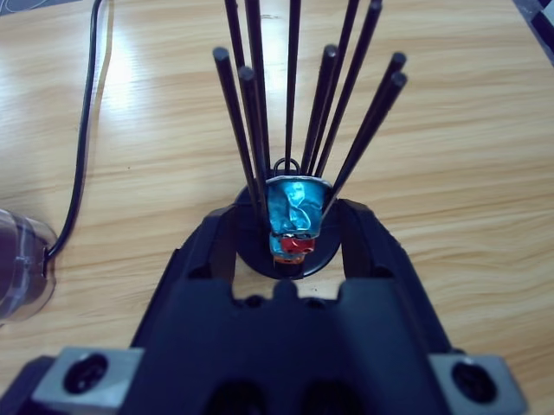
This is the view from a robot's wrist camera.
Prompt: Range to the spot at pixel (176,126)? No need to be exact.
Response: 28 centimetres

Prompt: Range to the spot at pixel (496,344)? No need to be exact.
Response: 23 centimetres

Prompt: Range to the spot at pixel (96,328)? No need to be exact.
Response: 22 centimetres

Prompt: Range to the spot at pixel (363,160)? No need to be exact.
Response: 28 centimetres

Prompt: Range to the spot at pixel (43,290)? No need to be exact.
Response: 22 centimetres

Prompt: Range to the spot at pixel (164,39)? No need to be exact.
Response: 32 centimetres

